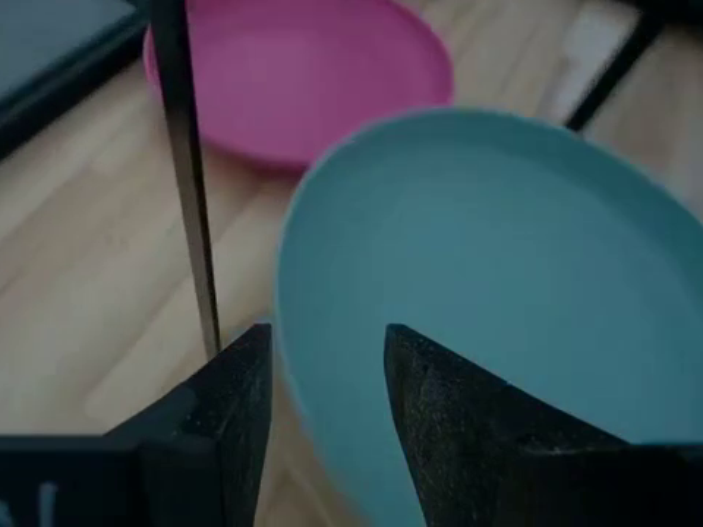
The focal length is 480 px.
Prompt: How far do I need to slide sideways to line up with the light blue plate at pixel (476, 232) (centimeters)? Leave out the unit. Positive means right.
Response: 6.9

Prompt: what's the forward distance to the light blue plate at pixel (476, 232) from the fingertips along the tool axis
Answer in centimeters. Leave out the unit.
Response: 10.1

